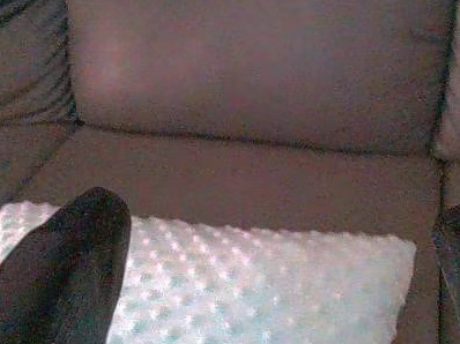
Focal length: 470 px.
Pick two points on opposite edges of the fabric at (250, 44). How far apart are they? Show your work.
Actual size ~ 51.6 cm
Edge pixels: (71, 49), (449, 39)
Size in pixels = sqrt((449 - 71)**2 + (49 - 39)**2) = 378 px
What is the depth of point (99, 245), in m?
0.08
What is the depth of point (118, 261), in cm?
9.1
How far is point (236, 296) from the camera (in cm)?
33.5
